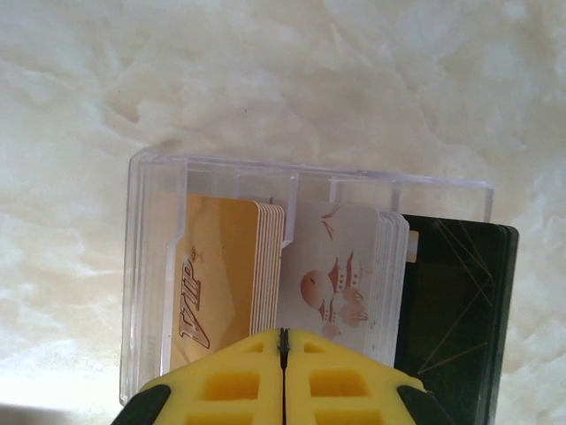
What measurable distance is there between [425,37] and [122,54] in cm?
14.4

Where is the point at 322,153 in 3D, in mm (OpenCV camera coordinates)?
(18, -29, 164)

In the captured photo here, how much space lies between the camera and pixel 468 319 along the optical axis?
105 millimetres

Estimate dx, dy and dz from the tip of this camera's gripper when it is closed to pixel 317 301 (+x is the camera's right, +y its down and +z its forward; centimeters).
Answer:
(1.0, -1.0, 1.2)

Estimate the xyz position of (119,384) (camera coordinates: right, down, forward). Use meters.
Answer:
(-0.069, 0.071, 0.145)

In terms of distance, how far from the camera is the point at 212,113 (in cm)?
14.6

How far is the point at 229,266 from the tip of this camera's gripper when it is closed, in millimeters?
27

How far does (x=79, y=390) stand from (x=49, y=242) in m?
0.062

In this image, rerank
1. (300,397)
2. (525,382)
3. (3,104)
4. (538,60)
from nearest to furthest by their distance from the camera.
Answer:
(300,397) → (3,104) → (538,60) → (525,382)

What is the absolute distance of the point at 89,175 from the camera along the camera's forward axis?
0.134m

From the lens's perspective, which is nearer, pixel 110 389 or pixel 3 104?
pixel 3 104

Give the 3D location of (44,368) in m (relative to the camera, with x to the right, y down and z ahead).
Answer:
(-0.094, 0.060, 0.135)

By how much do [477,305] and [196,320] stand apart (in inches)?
3.38

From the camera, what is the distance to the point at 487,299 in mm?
103

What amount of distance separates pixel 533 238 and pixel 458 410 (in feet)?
0.503

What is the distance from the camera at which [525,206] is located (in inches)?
8.22

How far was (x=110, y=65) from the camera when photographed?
0.434 feet

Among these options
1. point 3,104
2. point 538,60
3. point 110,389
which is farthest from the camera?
point 538,60

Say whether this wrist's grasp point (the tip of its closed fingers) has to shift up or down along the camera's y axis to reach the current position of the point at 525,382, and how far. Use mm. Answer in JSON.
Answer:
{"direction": "down", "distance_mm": 72}

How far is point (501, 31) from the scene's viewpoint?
19.0 centimetres

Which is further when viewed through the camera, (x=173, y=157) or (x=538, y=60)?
(x=538, y=60)

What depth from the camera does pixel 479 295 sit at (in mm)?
104

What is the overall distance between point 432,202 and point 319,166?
0.069m

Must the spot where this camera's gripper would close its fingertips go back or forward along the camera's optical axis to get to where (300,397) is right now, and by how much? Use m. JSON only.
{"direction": "back", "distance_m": 0.034}

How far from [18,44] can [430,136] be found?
0.182 metres

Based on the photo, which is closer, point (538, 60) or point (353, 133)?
point (353, 133)

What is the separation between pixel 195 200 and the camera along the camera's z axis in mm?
110
